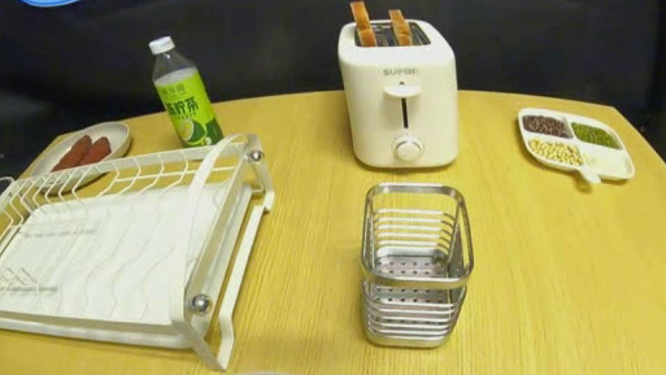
I'd like the distance from the camera to the divided snack tray near (574, 142). Give it in inches. Digits only.
20.3
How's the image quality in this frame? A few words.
Well lit, slightly soft
For this image, is the camera closer to the white toaster near (397, 91) or not, when compared with the green-labelled bottle near (187, 97)?
Yes
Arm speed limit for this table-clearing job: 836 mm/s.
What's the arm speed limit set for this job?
836 mm/s
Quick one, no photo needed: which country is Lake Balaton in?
Hungary
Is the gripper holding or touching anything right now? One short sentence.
No, nothing is visibly being held or touched by the gripper.
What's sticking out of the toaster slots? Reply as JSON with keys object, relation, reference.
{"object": "bread slices", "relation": "in", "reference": "toaster"}
Estimate the distance between the camera and the point at (210, 56). Give it in inches. Digits only.
29.7
